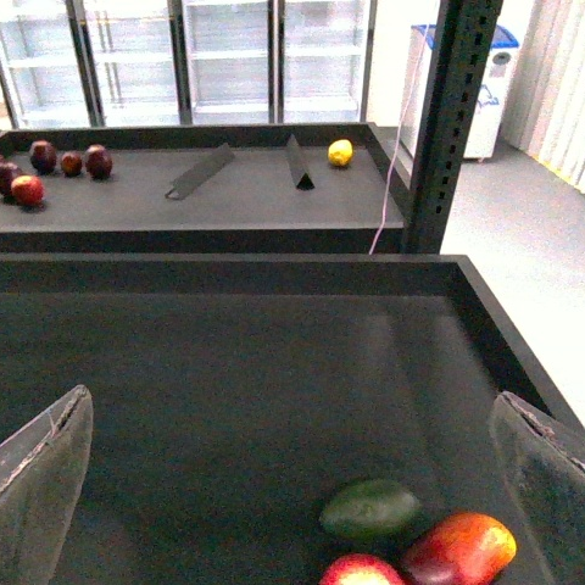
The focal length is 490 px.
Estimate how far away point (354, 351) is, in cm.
72.9
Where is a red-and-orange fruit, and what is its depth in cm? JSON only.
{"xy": [458, 550], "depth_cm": 41.5}
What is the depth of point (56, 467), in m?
0.082
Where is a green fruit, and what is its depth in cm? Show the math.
Position in the image: (372, 510)
Endpoints: (322, 510), (421, 510)
Apparent size = 421 - 322 = 99 px
Actual size ≈ 9.5 cm
Distance = focal length · actual size / apparent size = 490 · 9.5 / 99 = 47.0 cm
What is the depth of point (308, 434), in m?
0.601
